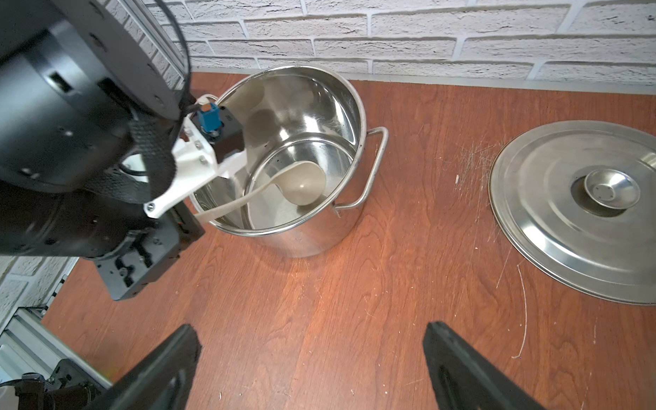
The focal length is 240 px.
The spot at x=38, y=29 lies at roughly 7.8 centimetres from the camera.
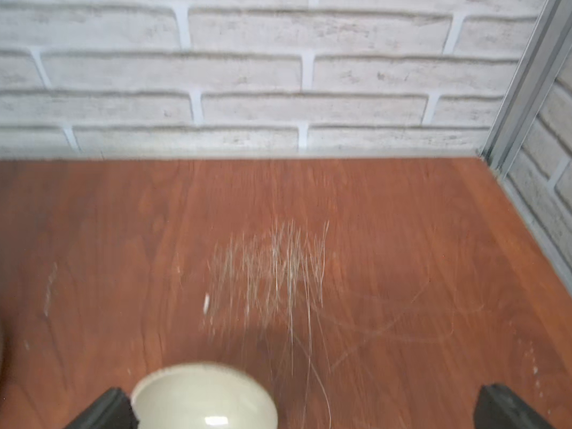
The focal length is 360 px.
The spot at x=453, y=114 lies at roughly 47.5 centimetres from the camera.
